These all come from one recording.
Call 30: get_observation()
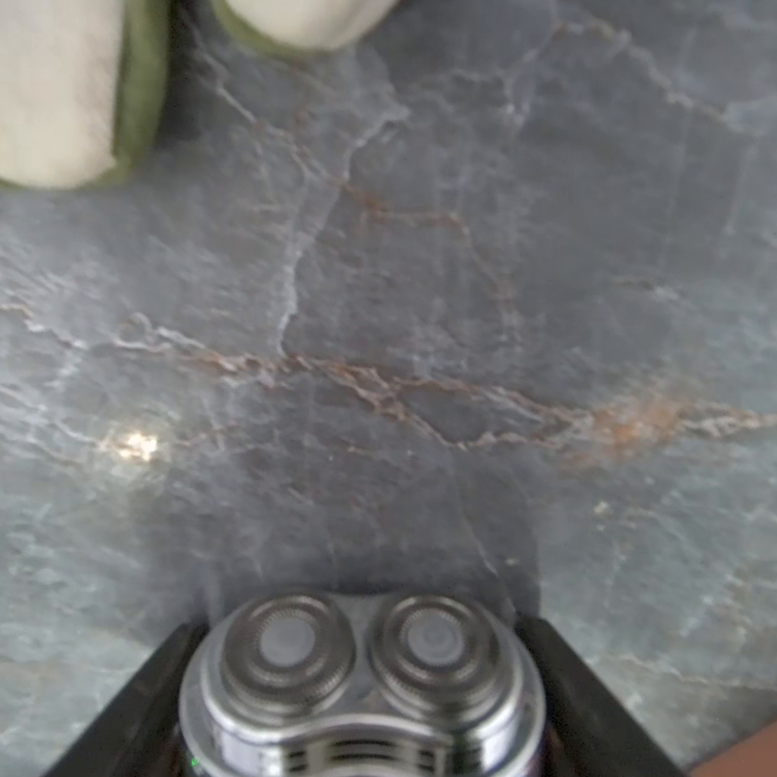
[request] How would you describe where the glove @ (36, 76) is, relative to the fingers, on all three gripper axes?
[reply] 3.7 centimeters to the left; 9.3 centimeters up; 0.2 centimeters forward
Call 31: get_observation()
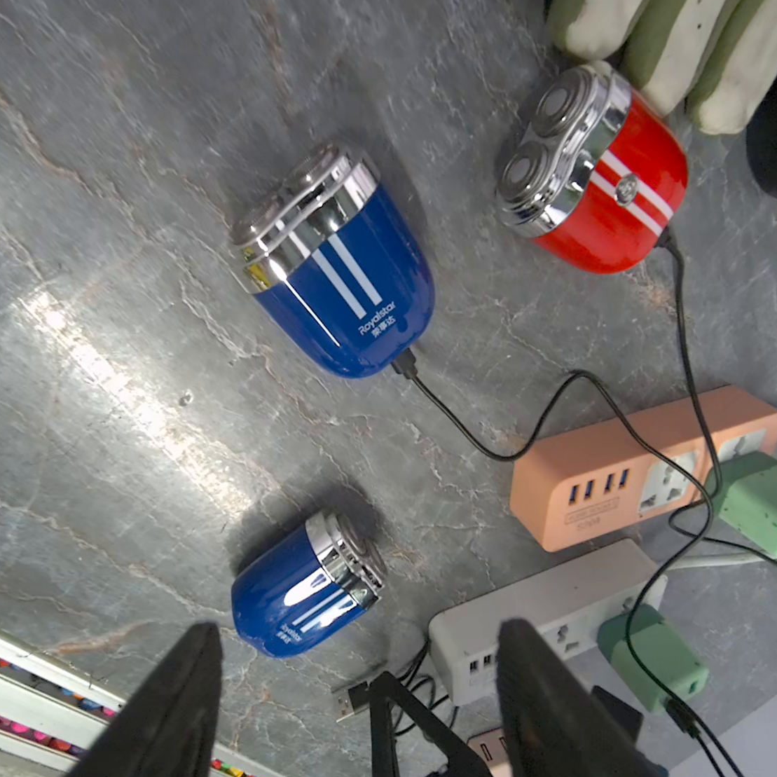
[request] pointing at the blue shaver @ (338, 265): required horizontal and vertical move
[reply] 0.3 centimeters to the left; 5.1 centimeters up
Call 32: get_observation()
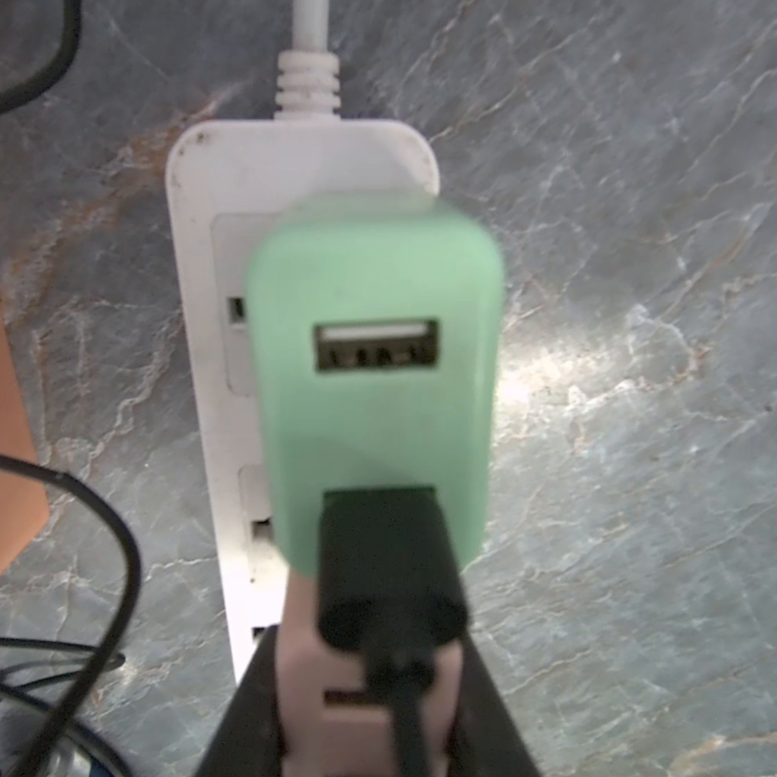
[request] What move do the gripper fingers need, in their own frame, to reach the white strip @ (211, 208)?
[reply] 2.5 centimeters to the left; 7.6 centimeters up; 2.6 centimeters forward
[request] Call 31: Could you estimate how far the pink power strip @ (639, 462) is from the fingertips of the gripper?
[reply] 21.3 centimeters
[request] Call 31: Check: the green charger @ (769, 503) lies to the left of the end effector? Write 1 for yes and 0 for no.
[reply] 0
